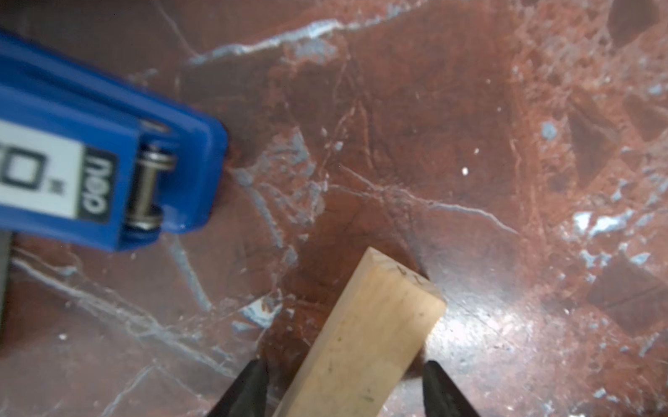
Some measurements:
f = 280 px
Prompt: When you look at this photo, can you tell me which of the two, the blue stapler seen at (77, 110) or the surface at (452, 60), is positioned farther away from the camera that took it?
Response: the surface at (452, 60)

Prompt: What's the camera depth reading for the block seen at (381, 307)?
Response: 75 millimetres

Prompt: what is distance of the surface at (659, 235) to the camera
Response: 88 millimetres

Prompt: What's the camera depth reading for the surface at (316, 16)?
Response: 79 millimetres

